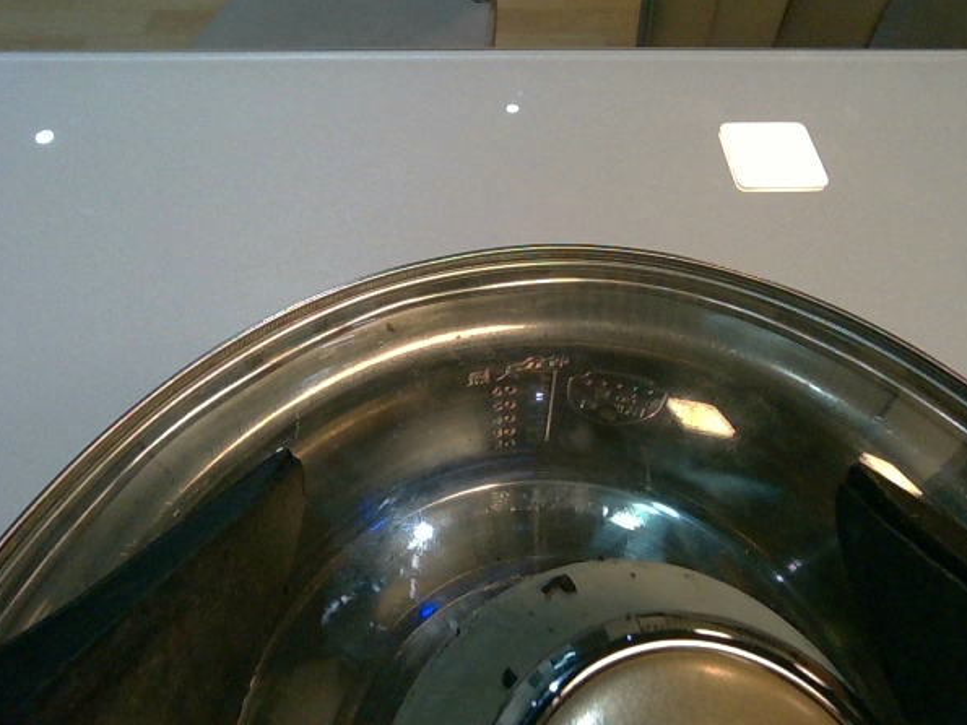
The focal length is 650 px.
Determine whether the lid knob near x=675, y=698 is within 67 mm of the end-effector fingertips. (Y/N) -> Y.
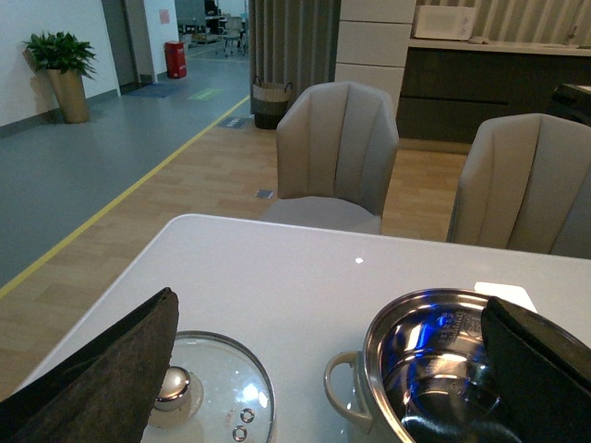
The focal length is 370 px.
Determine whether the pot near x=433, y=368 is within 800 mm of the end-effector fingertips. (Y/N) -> Y.
